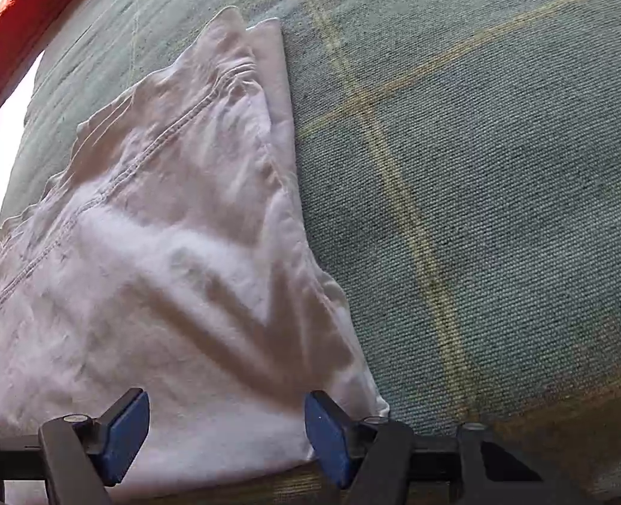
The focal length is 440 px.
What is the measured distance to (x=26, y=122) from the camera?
1.656 feet

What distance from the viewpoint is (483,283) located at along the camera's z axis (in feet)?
0.474

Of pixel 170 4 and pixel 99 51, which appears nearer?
pixel 170 4

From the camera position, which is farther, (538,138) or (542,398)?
(538,138)

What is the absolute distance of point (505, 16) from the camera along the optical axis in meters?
0.169

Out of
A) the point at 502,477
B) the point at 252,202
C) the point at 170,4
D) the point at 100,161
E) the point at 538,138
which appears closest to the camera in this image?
the point at 502,477

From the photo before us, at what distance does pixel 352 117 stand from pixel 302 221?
0.052m

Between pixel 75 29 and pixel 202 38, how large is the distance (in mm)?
444

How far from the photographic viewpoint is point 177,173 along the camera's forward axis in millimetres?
226

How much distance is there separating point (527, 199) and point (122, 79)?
32.5cm

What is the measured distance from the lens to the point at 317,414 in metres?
0.116

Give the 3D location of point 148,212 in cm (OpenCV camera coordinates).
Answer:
(-8.7, -2.3, 23.0)

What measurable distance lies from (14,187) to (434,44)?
456 mm

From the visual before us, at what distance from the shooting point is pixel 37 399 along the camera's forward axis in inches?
9.17

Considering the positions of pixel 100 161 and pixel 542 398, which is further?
pixel 100 161

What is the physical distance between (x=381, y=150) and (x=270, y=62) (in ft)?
0.273

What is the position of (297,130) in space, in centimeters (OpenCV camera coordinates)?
(-0.5, -5.7, 20.6)

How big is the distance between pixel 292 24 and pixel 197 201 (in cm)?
11.9

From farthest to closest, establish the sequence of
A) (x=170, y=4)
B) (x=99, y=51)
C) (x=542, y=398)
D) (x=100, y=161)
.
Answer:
1. (x=99, y=51)
2. (x=170, y=4)
3. (x=100, y=161)
4. (x=542, y=398)

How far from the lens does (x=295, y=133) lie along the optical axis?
205 mm

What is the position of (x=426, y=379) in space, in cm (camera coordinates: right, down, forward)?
(4.1, 4.2, 14.4)

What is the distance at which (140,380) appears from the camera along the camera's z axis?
192 millimetres

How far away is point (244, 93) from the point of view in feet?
0.685
